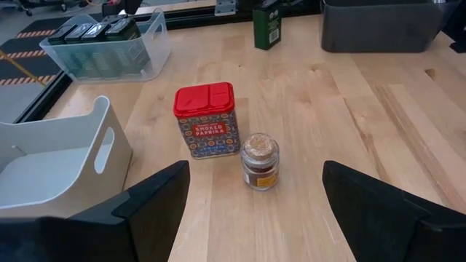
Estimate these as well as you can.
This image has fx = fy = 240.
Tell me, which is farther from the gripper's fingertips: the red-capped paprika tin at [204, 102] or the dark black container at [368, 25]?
dark black container
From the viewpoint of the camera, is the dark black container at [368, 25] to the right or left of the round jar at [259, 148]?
right
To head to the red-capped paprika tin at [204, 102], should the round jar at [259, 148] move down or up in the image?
up
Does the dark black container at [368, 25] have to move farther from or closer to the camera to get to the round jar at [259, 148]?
closer
